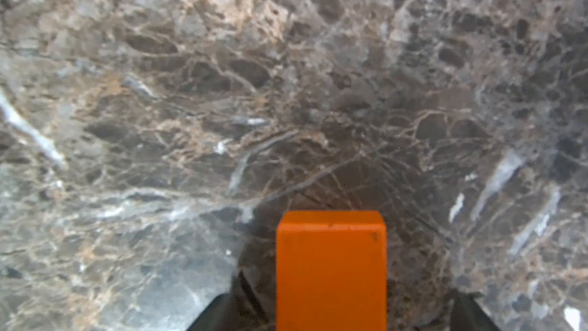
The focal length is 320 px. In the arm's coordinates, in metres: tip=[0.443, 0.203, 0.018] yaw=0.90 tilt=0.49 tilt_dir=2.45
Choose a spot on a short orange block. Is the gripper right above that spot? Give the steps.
Short orange block: pixel (330, 304)
Where the gripper would land: (341, 310)
Offset right in the picture ≈ -0.003 m
Offset up in the picture ≈ 0.008 m
Picture right, in the arm's axes = (cos(yaw), sin(yaw)) = (cos(0.90), sin(0.90)) = (0.622, 0.783)
Picture up, in the arm's axes = (-sin(yaw), cos(yaw)) = (-0.783, 0.622)
Move = offset right × picture right + offset up × picture up = -0.003 × (0.622, 0.783) + 0.008 × (-0.783, 0.622) = (-0.008, 0.003) m
Goal = tip + move = (0.443, 0.203) + (-0.008, 0.003) = (0.435, 0.206) m
Length of the move = √((-0.008)² + 0.003²) = 0.009 m
Lined up (within 0.02 m)? 0.009 < 0.02, so yes
